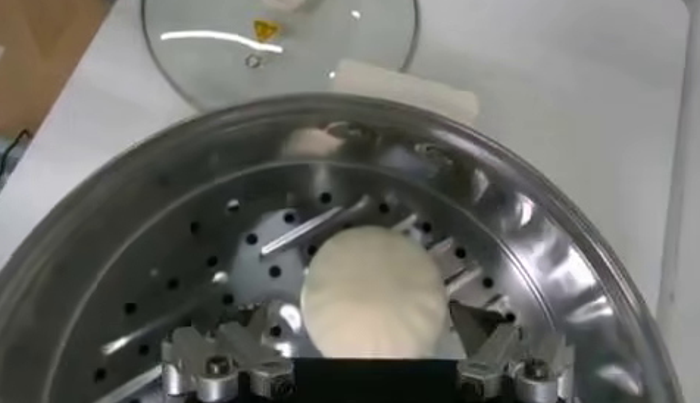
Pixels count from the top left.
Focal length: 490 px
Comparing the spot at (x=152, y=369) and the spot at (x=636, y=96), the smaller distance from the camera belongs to the spot at (x=152, y=369).
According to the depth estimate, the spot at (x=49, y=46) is 129.5cm from the camera.
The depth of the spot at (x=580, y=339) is 22.7cm.
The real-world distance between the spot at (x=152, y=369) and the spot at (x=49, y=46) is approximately 136.9cm.
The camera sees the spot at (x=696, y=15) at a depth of 57.1cm.
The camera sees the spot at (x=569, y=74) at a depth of 52.6cm.
